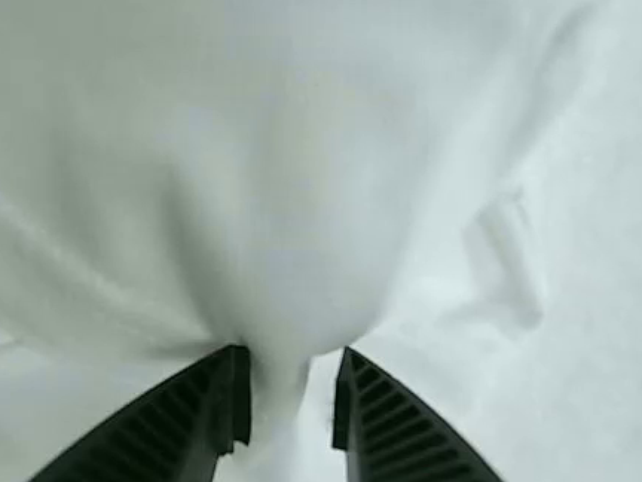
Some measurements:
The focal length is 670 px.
How far off is the white shirt @ 244,140 from whoever took this picture (cm)? No need to be exact.
=> 13 cm
Tell me the distance from the camera to the spot at 632,43. In cm, please. No need to be exact.
=> 13 cm
Looking at this photo, what's the depth of the spot at 292,174 (cm)? No need to be exact.
=> 13 cm
Could you check which is nearer to the camera, the spot at 158,158 or the spot at 407,435?
=> the spot at 407,435
Estimate the true distance between the spot at 158,158 and the spot at 292,174. In cm, please. No need to be exact.
=> 3 cm
Could you estimate how far the spot at 198,110 is from the camera (cm)? No need to be exact.
=> 13 cm
